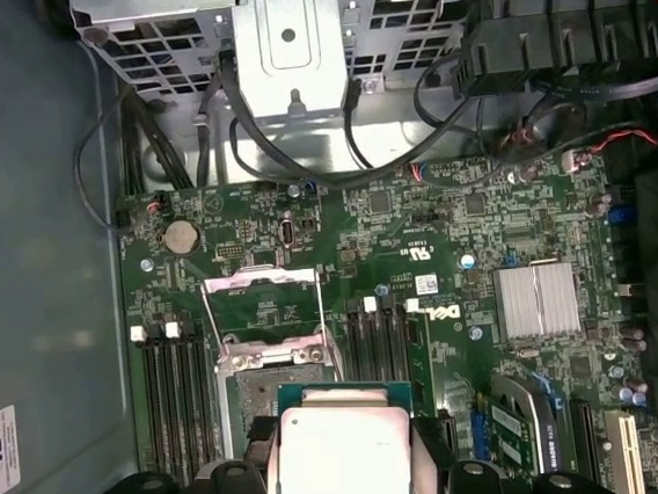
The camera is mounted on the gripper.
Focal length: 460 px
What's the range from the camera to the spot at (43, 425) in centimeters?
Answer:
18.9
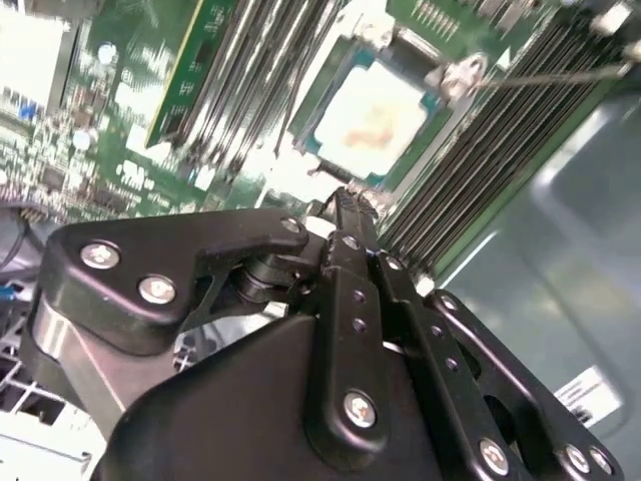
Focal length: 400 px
What's the range from the camera to the spot at (477, 288) in centimeters?
Answer:
21.3
